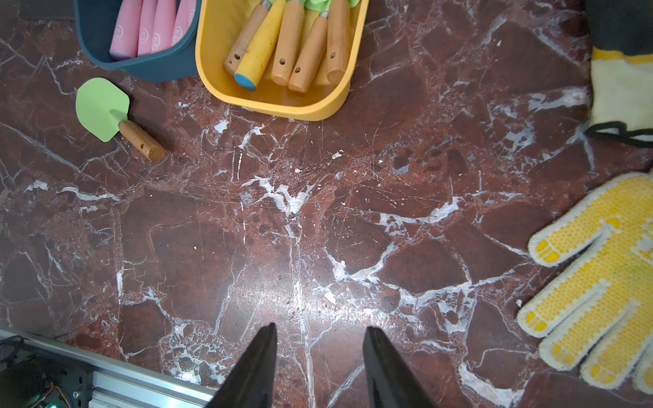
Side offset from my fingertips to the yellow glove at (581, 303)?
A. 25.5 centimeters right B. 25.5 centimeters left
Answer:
A.
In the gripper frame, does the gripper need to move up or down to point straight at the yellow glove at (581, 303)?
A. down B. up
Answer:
A.
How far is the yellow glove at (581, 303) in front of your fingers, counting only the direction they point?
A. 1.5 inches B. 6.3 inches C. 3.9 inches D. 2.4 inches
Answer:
C.
